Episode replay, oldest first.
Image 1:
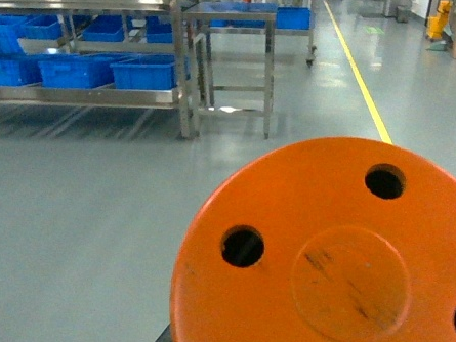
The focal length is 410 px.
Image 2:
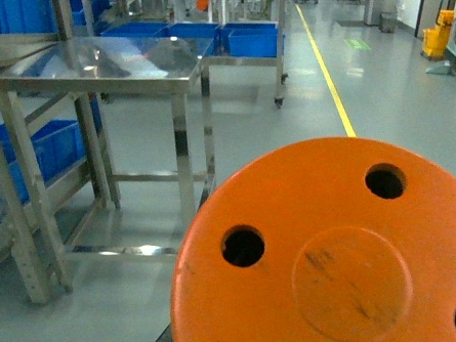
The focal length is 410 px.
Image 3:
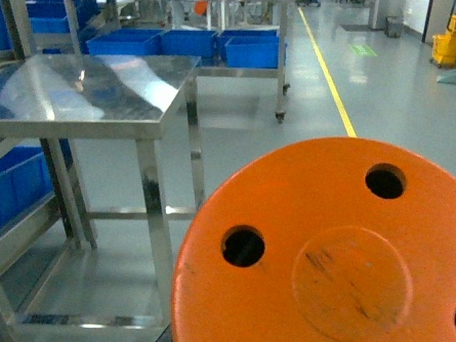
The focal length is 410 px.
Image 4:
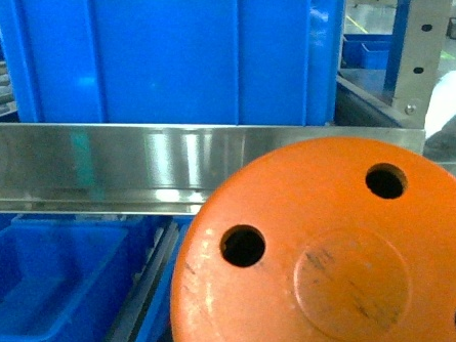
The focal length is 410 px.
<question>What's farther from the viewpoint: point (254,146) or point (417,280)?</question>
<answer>Point (254,146).</answer>
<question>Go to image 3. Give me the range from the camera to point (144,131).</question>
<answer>0.840 m.</answer>
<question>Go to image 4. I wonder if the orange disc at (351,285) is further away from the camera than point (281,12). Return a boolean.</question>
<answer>False</answer>
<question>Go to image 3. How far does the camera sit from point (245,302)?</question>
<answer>0.074 m.</answer>
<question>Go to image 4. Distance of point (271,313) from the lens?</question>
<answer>0.072 m.</answer>
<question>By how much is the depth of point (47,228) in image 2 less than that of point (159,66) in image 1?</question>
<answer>1.077 m.</answer>
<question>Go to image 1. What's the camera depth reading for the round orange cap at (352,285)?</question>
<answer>0.076 m.</answer>
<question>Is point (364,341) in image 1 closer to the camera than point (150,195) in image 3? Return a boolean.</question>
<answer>True</answer>
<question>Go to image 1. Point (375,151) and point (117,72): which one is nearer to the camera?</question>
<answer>Point (375,151).</answer>
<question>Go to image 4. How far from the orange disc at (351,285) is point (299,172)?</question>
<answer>0.026 m.</answer>
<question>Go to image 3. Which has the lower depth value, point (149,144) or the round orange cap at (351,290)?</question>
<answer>The round orange cap at (351,290).</answer>
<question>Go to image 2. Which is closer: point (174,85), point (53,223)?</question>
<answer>Point (174,85).</answer>
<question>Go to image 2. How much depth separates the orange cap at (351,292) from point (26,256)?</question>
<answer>1.262 m.</answer>
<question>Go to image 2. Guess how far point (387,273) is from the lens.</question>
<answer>0.075 m.</answer>
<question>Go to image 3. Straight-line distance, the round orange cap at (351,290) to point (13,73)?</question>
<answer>1.305 m.</answer>
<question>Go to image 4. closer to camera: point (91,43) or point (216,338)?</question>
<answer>Point (216,338).</answer>
